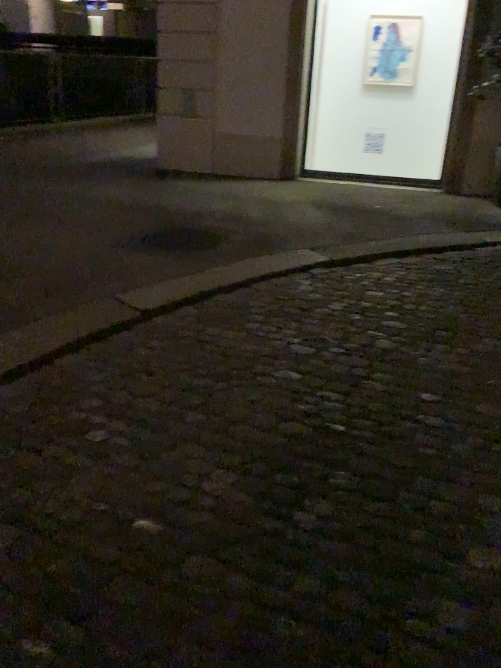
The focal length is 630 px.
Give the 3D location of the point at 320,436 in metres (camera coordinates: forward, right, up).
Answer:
(2.41, 0.26, -0.38)

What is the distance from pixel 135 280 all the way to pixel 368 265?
1.58m

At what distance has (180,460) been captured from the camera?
2.27 m

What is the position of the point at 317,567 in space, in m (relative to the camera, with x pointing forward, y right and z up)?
(1.79, 0.19, -0.65)

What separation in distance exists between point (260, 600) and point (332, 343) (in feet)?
5.45

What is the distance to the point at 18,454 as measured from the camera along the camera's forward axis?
230cm

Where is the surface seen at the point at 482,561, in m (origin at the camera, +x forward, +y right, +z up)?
(1.81, 0.65, -0.64)

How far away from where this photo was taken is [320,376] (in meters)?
2.85

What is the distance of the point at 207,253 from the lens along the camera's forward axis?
4414 millimetres

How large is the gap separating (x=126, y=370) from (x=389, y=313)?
1499 millimetres

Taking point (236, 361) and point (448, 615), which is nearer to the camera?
point (448, 615)

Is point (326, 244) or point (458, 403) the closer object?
point (458, 403)

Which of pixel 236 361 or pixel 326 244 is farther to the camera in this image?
pixel 326 244

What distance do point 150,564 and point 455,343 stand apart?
197 cm

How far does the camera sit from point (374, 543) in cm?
188

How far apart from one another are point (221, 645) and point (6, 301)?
2.45 m

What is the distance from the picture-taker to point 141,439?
2.39 meters

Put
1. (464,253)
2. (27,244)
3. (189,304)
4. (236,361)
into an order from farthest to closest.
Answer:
1. (464,253)
2. (27,244)
3. (189,304)
4. (236,361)

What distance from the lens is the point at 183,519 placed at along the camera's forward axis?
1984 mm

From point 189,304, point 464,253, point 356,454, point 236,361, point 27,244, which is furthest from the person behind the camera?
point 464,253

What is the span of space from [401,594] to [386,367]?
136cm

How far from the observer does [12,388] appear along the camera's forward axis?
108 inches

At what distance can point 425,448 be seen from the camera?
2.33 meters
